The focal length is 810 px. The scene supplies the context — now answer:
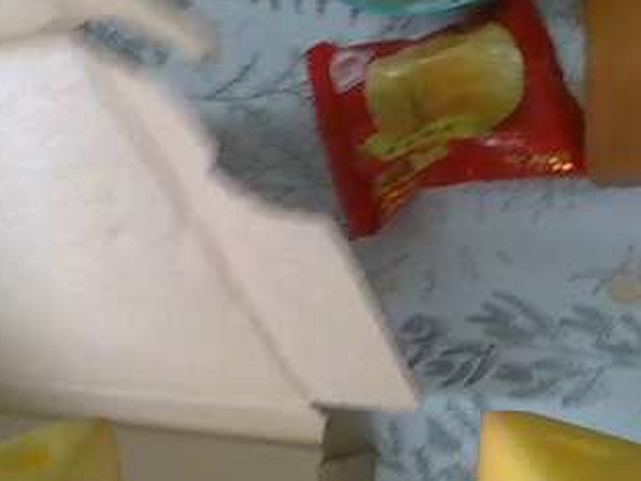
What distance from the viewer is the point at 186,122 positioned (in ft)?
0.55

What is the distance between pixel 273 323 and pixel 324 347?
0.02 metres

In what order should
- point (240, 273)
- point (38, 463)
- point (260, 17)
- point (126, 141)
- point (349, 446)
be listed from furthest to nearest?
point (260, 17), point (349, 446), point (240, 273), point (126, 141), point (38, 463)

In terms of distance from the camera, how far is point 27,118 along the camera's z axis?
18.6 centimetres

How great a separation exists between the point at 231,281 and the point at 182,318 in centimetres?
3.3

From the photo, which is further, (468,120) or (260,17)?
(260,17)

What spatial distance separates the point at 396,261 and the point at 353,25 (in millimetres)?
107

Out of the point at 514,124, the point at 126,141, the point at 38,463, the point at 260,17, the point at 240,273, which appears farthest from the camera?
the point at 260,17

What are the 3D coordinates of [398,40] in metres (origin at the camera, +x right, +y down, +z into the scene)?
(0.032, -0.081, 0.320)

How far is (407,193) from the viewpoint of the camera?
308 mm

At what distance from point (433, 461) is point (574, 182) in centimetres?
11.3

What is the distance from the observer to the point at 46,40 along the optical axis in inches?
6.33

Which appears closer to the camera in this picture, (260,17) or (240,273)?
(240,273)

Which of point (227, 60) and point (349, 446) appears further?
point (227, 60)

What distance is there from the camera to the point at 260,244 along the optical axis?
19.9cm

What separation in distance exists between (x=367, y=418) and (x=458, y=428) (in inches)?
1.42

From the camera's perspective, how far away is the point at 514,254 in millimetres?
300

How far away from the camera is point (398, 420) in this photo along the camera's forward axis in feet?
1.03

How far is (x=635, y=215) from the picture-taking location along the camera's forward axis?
281mm

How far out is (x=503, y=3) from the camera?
0.30 meters

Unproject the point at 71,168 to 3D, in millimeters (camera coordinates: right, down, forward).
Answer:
(-63, -18, 199)

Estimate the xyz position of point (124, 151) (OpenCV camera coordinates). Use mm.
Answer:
(-46, -21, 187)

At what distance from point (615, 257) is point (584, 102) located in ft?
0.18
